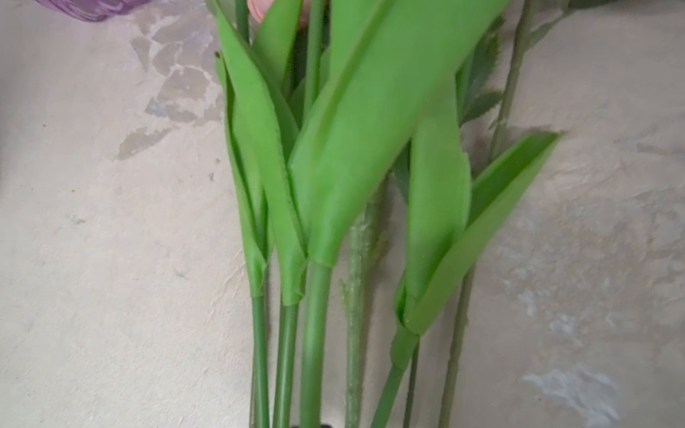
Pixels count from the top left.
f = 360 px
1. Estimate how far from the lens pixel <276, 179> is. In cm, please. Roughly is fine. Format: JSON
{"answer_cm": 13}
2. So how far away from us is pixel <663, 199> in this picture? In cm, please. Roughly is fine. Format: JSON
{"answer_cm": 16}
3. Depth to pixel <669, 381>, please. In cm, please. Roughly is fine. Format: JSON
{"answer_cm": 14}
4. Depth reading at pixel <14, 226>? In cm, please. Roughly is fine. Format: JSON
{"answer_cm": 20}
5. Is pixel <591, 384> more distant from the camera than 8 cm? Format: JSON
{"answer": true}
6. What's the distance to pixel <180, 27> from the camera position? In cm, please. Roughly is fine. Format: JSON
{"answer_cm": 22}
7. Tell me how far into the scene pixel <67, 341> sits, measured from the camera. In cm, please. Roughly is fine. Format: JSON
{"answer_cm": 18}
8. How far do you reckon pixel <180, 27> is from pixel <14, 226>? In cm, please. Roughly is fine. Format: JSON
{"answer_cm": 15}
